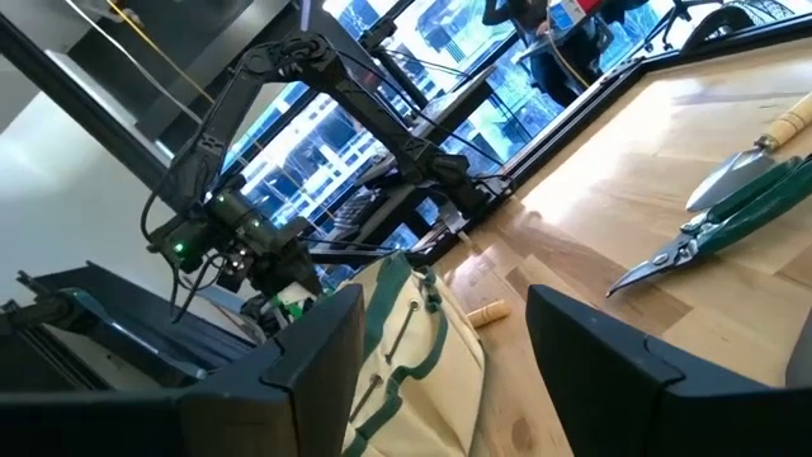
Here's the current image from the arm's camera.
In which lateral direction, left or right, does the wooden handle at 784,127 sit relative to the gripper? Tell me briefly.
Right!

How far forward must the end effector still travel before its fingertips draw even with the wooden handle at 784,127 in mm? Tell me briefly.
Approx. 249 millimetres.

